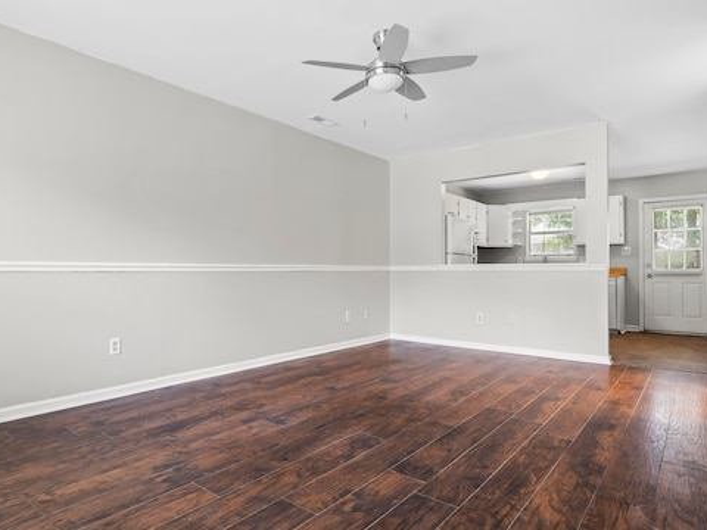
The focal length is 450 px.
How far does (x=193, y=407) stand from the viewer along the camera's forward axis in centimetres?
282

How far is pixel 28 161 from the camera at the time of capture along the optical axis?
8.51 ft

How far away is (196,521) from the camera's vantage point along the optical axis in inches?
60.8

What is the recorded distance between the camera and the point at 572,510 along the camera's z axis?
176 centimetres

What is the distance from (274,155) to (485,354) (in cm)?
299

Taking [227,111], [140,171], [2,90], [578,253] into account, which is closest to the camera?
[2,90]

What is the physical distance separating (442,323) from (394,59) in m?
3.48

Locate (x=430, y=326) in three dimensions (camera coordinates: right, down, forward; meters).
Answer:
(0.92, 0.74, 5.58)

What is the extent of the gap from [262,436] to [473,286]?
11.7 feet

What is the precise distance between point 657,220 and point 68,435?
788 centimetres

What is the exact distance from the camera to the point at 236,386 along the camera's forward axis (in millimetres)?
3345

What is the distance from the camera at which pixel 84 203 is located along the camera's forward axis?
9.39 feet

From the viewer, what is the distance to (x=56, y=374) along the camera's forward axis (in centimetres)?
270

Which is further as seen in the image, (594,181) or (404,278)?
(404,278)

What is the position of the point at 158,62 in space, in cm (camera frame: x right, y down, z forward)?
(-138, -143, 306)

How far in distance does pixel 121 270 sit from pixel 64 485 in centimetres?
163

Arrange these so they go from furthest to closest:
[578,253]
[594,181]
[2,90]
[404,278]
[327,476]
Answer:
[578,253] > [404,278] > [594,181] > [2,90] > [327,476]

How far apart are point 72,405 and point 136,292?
842 millimetres

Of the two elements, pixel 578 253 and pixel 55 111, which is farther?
pixel 578 253

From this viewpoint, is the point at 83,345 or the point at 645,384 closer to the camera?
the point at 83,345

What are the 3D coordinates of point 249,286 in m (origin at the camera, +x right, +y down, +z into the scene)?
(-0.95, 0.19, 4.02)

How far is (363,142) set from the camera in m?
5.10

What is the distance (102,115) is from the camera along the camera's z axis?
296cm
